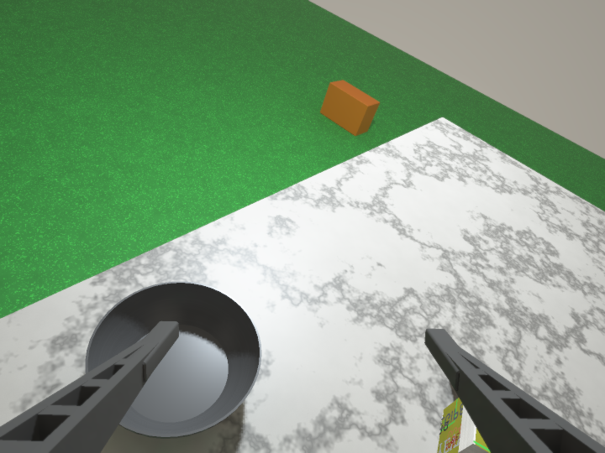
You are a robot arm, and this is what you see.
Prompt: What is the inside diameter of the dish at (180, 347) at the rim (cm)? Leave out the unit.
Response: 13.7

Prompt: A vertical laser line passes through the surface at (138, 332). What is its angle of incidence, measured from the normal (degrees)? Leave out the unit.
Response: 48

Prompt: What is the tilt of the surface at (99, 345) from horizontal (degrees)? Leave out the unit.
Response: 67

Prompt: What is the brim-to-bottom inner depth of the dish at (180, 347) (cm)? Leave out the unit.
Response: 3.9

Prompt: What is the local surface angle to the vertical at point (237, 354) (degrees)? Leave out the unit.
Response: 39

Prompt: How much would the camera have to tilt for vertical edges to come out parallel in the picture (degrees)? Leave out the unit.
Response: 40

